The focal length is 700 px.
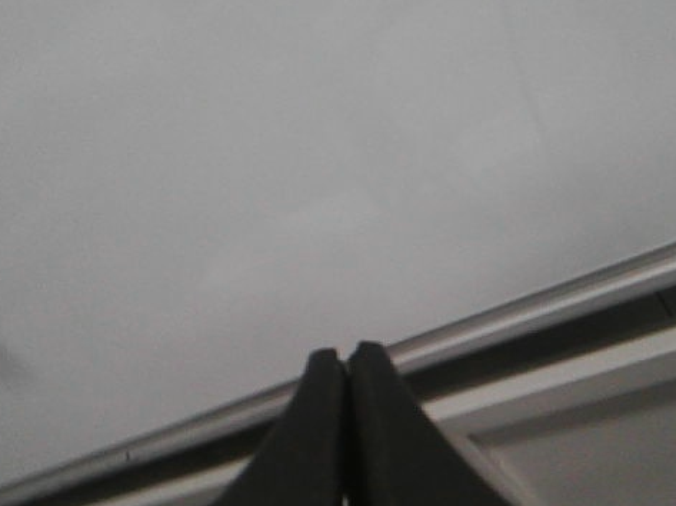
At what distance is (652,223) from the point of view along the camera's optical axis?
0.935 feet

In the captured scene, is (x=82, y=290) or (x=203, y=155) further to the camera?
(x=82, y=290)

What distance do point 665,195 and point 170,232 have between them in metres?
0.219

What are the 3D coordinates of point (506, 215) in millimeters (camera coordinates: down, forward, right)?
(-16, 296, 72)

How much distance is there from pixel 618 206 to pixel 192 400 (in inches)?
10.23

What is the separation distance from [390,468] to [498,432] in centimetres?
33.0

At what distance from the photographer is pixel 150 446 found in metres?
0.446

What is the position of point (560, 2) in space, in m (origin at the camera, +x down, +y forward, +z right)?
(-0.087, 0.239, 0.078)

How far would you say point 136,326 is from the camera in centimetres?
38.3

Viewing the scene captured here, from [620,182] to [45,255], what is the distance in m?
0.276

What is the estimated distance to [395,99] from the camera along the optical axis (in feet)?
0.896

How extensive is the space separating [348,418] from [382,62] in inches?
7.74

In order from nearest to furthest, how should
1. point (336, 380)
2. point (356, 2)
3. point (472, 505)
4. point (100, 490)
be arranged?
point (472, 505) < point (336, 380) < point (356, 2) < point (100, 490)

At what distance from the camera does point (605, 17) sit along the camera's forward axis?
0.785 feet

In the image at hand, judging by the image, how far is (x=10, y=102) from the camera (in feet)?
1.011

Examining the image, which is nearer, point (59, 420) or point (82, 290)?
point (82, 290)

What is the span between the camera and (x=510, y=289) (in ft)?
1.050

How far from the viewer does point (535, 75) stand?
25.6 cm

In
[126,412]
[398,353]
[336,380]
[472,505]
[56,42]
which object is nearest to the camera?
[472,505]

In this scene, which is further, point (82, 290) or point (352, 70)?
point (82, 290)

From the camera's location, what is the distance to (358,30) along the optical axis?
0.849ft

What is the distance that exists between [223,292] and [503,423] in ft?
0.528

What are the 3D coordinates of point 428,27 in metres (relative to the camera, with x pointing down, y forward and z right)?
(-0.083, 0.253, 0.033)
